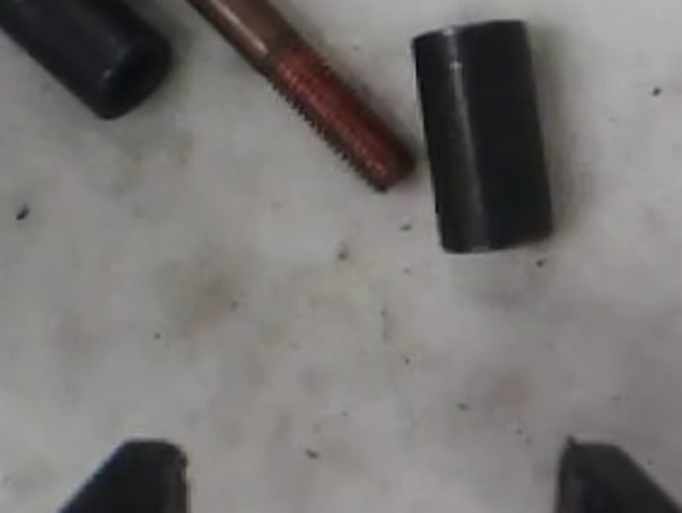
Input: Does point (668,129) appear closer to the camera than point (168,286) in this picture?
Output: Yes.
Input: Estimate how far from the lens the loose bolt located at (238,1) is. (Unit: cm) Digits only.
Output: 20
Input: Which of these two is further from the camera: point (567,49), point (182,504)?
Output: point (567,49)
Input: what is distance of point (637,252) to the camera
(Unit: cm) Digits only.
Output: 18
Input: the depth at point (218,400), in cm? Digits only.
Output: 22
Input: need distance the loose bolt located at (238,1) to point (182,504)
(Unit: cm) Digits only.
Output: 10
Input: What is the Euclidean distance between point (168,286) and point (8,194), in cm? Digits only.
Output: 4
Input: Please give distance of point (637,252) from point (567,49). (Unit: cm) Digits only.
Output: 3
